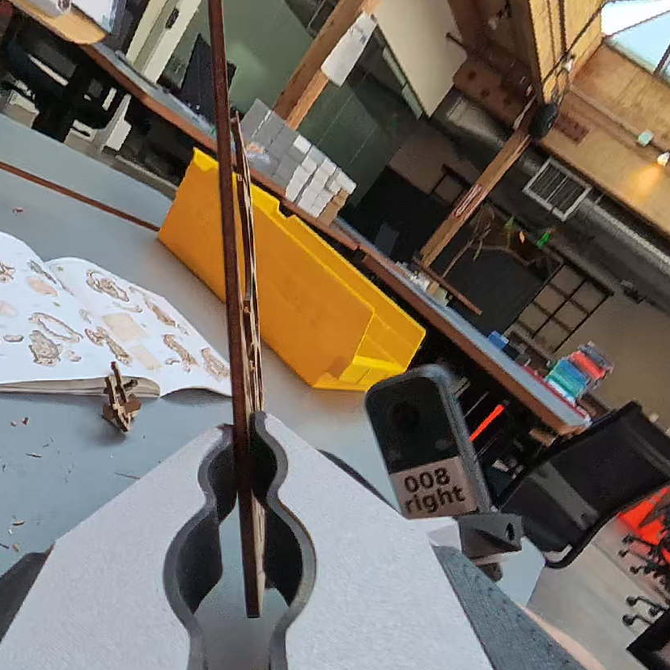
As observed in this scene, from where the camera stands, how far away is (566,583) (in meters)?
4.10

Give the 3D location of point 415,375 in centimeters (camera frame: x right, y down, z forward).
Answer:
(3.8, 2.6, 34.7)

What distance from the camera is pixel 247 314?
0.524 feet

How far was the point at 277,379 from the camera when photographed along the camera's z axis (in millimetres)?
636

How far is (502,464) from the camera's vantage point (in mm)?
3007

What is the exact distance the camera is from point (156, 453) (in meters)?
0.35

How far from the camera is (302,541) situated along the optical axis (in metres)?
0.09

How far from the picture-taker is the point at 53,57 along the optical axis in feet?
11.06

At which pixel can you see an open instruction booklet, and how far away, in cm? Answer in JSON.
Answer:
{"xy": [28, 305], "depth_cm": 37.1}

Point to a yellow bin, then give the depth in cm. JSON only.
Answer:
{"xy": [306, 280], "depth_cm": 69.6}

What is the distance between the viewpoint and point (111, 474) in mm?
302

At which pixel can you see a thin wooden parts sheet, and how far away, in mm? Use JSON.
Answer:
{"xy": [224, 145], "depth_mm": 156}
